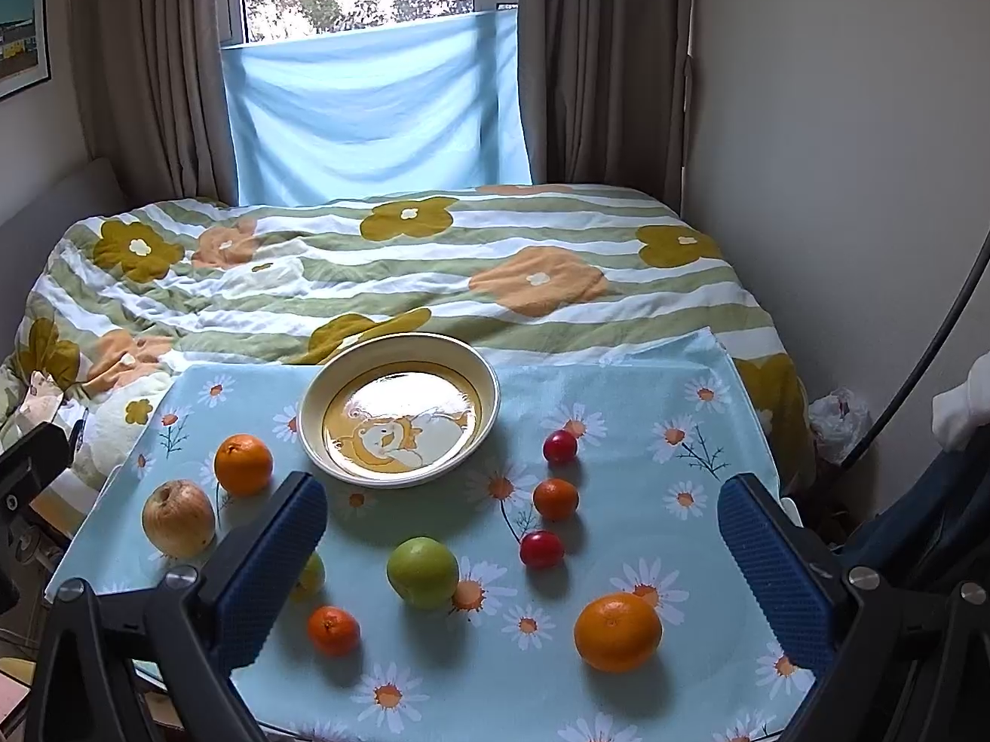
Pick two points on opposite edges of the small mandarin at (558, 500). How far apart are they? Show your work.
Real size ≈ 3.7 cm
Edge pixels: (532, 500), (578, 500)
Apparent size = 578 − 532 = 46 px
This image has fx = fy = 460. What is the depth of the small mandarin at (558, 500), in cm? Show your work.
Depth = focal length × real size / apparent size = 460 × 3.7 / 46 = 37.0 cm
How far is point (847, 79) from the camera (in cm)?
63.3
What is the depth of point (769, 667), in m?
0.243
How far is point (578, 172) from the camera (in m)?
1.526
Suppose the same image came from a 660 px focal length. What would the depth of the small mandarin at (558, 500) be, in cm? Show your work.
Depth = focal length × real size / apparent size = 660 × 3.7 / 46 = 53.1 cm
